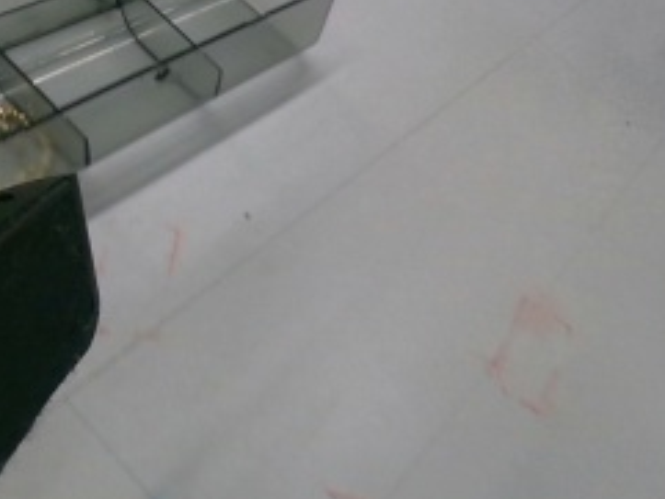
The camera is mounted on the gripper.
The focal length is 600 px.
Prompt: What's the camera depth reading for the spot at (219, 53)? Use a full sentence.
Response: The photo places the spot at (219, 53) at a depth of 21.7 centimetres.

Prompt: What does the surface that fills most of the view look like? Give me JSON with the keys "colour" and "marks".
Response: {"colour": "pale grey-white", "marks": "faint reddish smudges and thin lines"}

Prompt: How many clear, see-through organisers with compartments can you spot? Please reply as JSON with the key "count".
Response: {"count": 1}

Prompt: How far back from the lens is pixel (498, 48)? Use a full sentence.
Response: In this image, the depth of pixel (498, 48) is roughly 32.7 centimetres.

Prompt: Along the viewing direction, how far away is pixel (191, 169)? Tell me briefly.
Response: The depth of pixel (191, 169) is 23.2 centimetres.

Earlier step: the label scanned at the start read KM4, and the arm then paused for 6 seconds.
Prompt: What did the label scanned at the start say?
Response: KM4

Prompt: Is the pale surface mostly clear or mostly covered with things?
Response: Mostly clear

